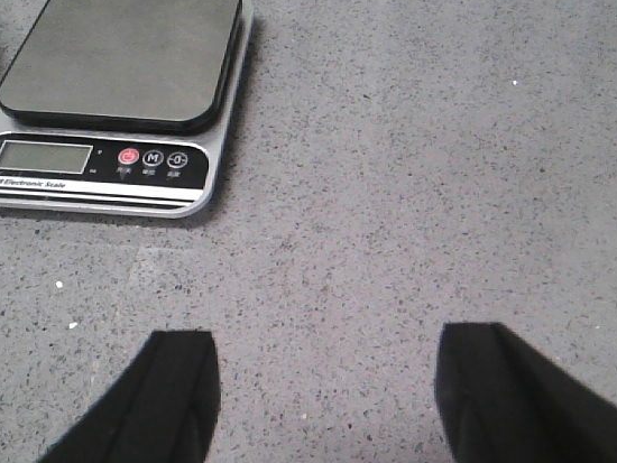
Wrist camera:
(1) Which one's nearer, the point at column 261, row 388 or the point at column 12, row 160?
Solution: The point at column 261, row 388
(2) Is the separation between the point at column 451, row 120 and the camera under 200 mm? (yes/no)
Solution: No
(3) How far into the scene is the point at column 352, row 433, counting from the camera? (Unit: mm)
Solution: Approximately 262 mm
(4) Where along the depth axis is the point at column 426, row 269, counting from the camera? (Unit: mm)
Solution: Approximately 310 mm
(5) What's the camera depth reading for the point at column 451, row 200? (Unit: mm)
Solution: Approximately 337 mm
(6) Say the depth of the point at column 323, row 47. (Unit: mm)
Solution: Approximately 416 mm
(7) What's the distance between the point at column 12, row 160 and the point at column 451, row 120? (Unit: mm)
Solution: Approximately 277 mm
